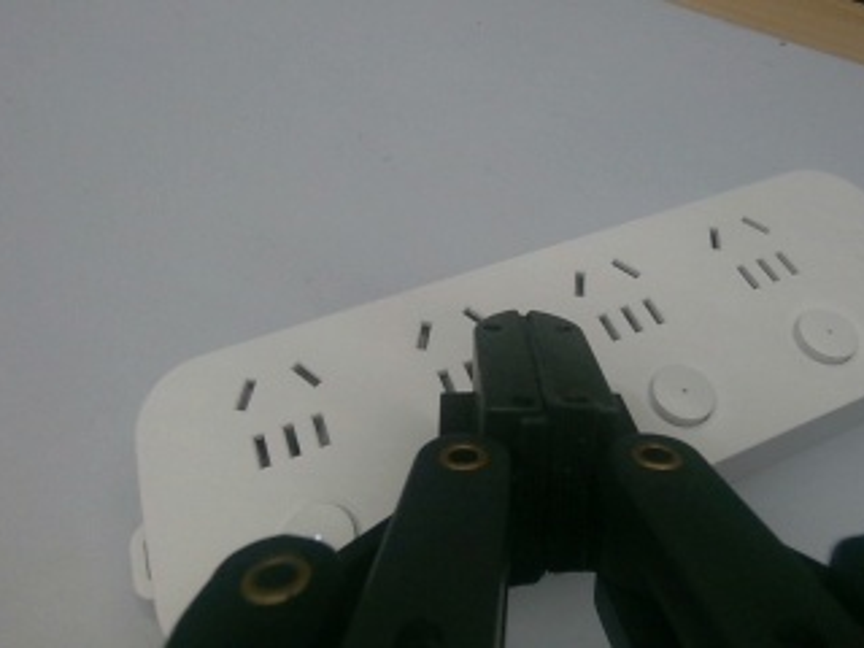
Prompt: Between the round button at (x=681, y=395) and the power strip at (x=333, y=406), how far is it?
A. 3.0 inches
B. 0.7 inches
C. 1.5 inches
Response: A.

Prompt: Let's figure out how wide the round button at (x=681, y=395) is.
Response: 0.6 inches

Prompt: Estimate the camera's range to the round button at (x=681, y=395).
A. 0.7 inches
B. 1.3 inches
C. 2.6 inches
D. 5.1 inches
Response: D.

Prompt: the depth at the power strip at (x=333, y=406)?
A. 10.5 inches
B. 15.2 inches
C. 5.0 inches
D. 7.3 inches
Response: C.

